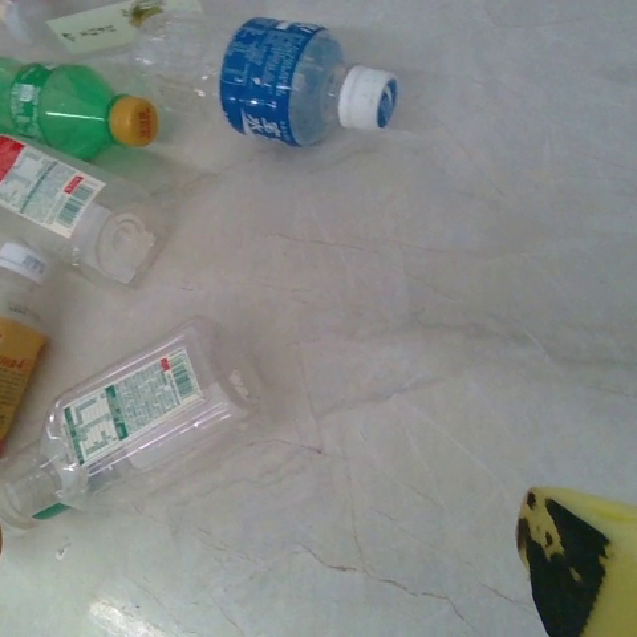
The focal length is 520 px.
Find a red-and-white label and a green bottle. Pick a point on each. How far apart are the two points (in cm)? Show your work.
Red-and-white label: pixel (47, 191), depth ≈ 30.0 cm
Green bottle: pixel (64, 106), depth ≈ 33.5 cm
Difference in the image plane ≈ 6.4 cm
Depth difference = 33.5 − 30.0 = 3.5 cm
Total distance = √(difference in the image plane² + depth difference²) = √(6.4² + 3.5²) = 7.3 cm
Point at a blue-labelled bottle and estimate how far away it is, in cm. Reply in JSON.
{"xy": [279, 80], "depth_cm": 26.7}
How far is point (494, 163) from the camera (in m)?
0.274
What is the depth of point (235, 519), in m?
0.265
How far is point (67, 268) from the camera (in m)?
0.361
